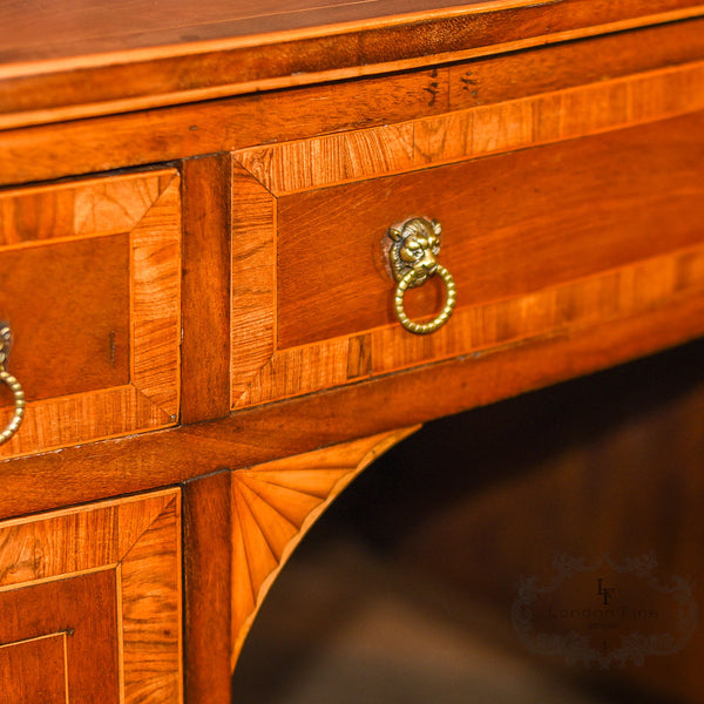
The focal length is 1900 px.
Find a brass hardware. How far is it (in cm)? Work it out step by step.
Position in the image: (419, 269)
Edges: (412, 217), (427, 333)
Span in the image = √((427 − 412)² + (333 − 217)²) = 117 px
True span ≈ 5.7 cm
Depth = focal length × true span ÷ span in the image = 1900 × 5.7 ÷ 117 = 92.6 cm
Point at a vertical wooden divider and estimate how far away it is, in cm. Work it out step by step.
Position in the image: (207, 288)
Edges: (204, 419), (209, 156)
Span in the image = √((209 − 204)² + (419 − 156)²) = 263 px
True span ≈ 12.1 cm
Depth = focal length × true span ÷ span in the image = 1900 × 12.1 ÷ 263 = 87.4 cm
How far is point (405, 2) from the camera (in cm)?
89.6
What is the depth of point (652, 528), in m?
1.331
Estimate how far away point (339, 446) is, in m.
0.955
